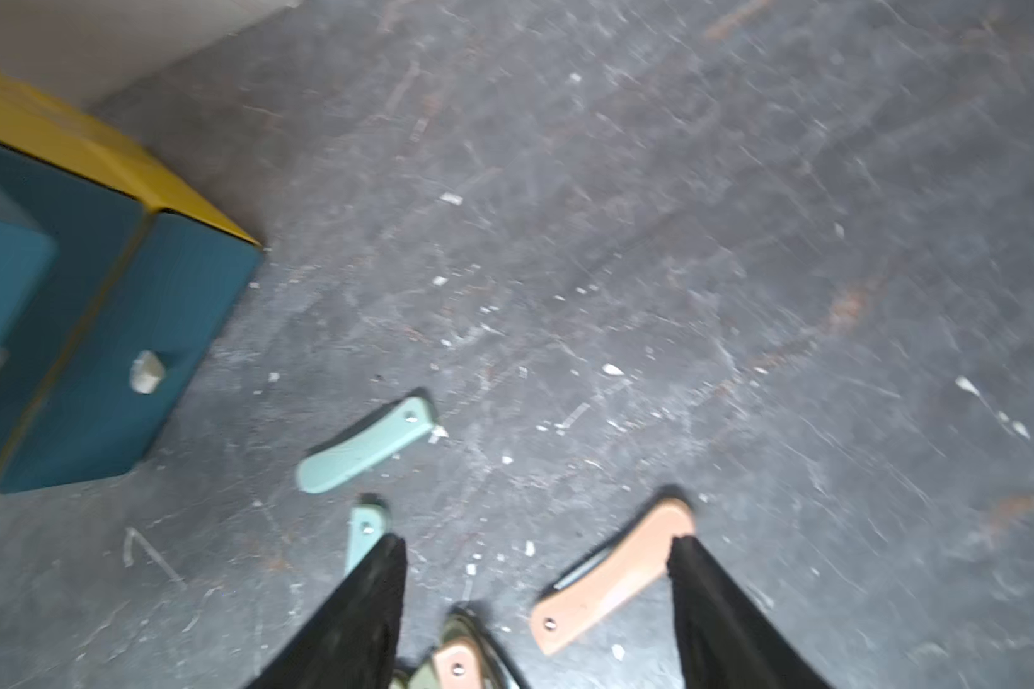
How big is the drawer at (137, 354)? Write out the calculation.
True size ≈ 18.1 cm
Edges: (58, 484), (215, 229)
Size in pixels = sqrt((215 - 58)^2 + (484 - 229)^2) = 299 px
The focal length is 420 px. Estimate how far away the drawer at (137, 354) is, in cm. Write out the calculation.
Distance = focal length * true size / size in pixels = 420 * 18.1 / 299 = 25.4 cm
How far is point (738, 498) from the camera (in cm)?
20.9
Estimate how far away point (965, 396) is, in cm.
19.3
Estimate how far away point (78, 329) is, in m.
0.24
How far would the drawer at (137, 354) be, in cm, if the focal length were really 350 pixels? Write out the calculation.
Distance = focal length * true size / size in pixels = 350 * 18.1 / 299 = 21.2 cm
